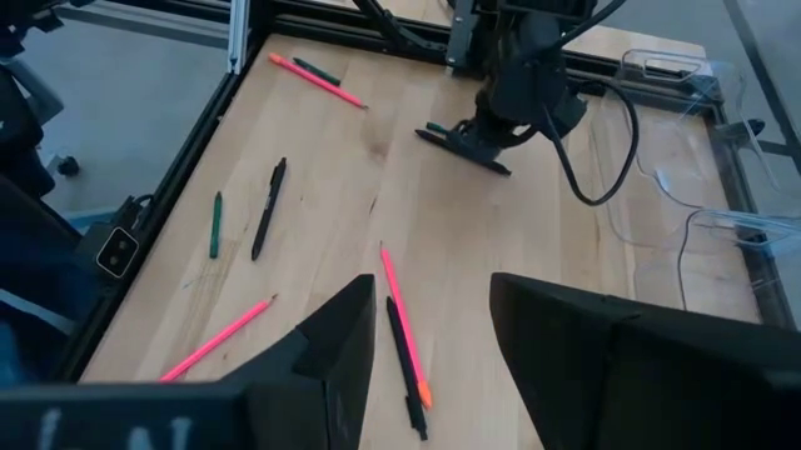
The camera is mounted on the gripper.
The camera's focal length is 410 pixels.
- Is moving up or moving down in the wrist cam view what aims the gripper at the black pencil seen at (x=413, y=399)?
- down
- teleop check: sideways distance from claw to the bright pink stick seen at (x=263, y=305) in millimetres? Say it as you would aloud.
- left by one hundred fifty-nine millimetres
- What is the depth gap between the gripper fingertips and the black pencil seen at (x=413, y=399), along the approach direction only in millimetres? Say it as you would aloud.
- two hundred seventeen millimetres
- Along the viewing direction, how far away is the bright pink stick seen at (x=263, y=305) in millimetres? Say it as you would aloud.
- four hundred thirty-three millimetres
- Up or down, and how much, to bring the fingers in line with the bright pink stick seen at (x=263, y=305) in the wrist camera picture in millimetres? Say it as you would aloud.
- down by one hundred seventy-nine millimetres
